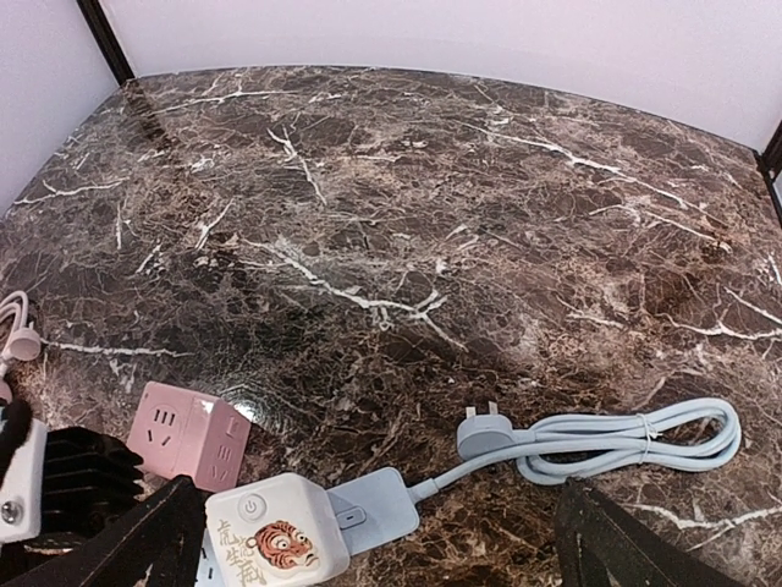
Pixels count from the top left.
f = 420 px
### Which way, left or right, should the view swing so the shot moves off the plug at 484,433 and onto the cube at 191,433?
left

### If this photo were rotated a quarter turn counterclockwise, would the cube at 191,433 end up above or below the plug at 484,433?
below

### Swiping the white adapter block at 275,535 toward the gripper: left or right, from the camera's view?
right

